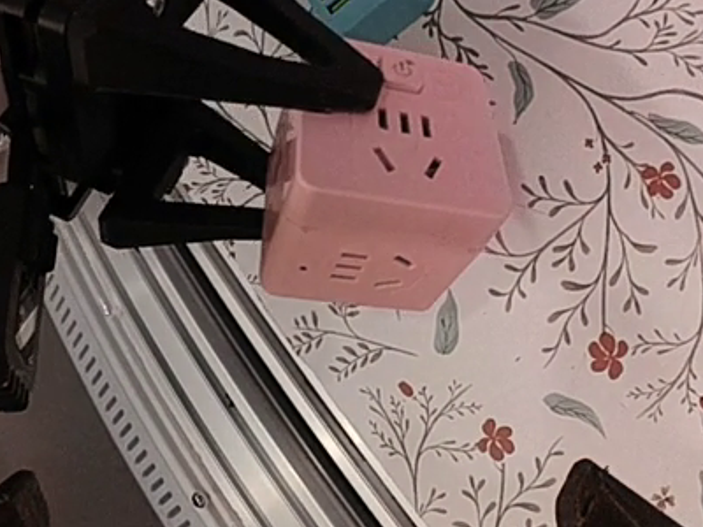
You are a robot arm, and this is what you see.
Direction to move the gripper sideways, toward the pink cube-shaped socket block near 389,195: right.
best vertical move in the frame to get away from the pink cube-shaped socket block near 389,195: down
